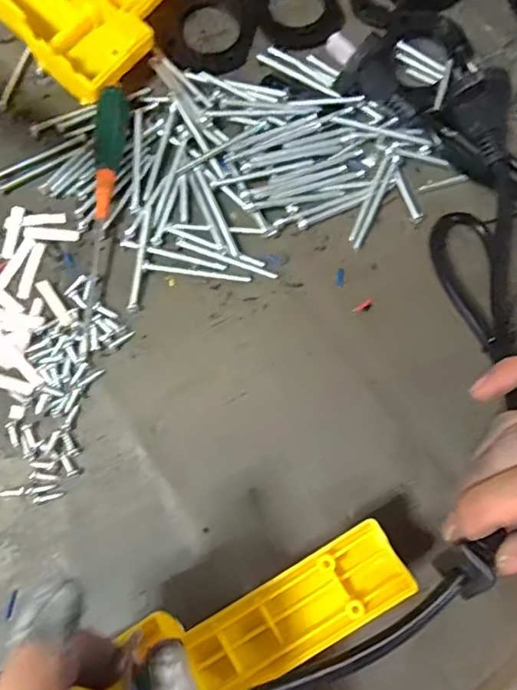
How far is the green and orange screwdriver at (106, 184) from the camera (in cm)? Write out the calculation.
Edges: (111, 86), (90, 314)
Actual size across the view ~ 12.1 cm
Size in pixels = sqrt((111 - 90)**2 + (314 - 86)**2) = 229 px
Focal length ~ 540 px
Distance = focal length * actual size / size in pixels = 540 * 12.1 / 229 = 28.5 cm
